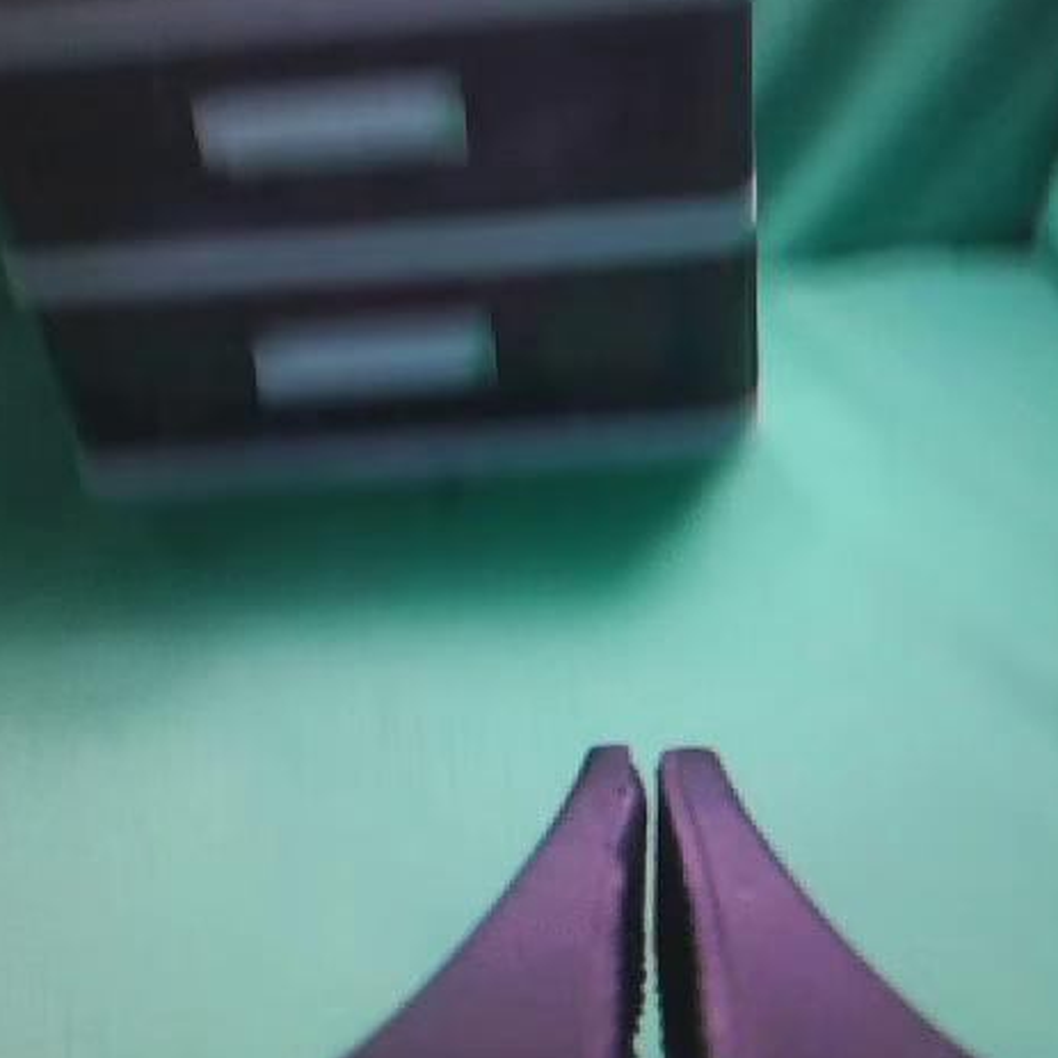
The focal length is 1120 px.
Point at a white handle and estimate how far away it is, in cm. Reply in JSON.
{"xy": [364, 122], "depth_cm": 45.0}
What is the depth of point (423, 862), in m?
0.33
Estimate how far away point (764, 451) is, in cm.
50.0
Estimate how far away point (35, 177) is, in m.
0.48
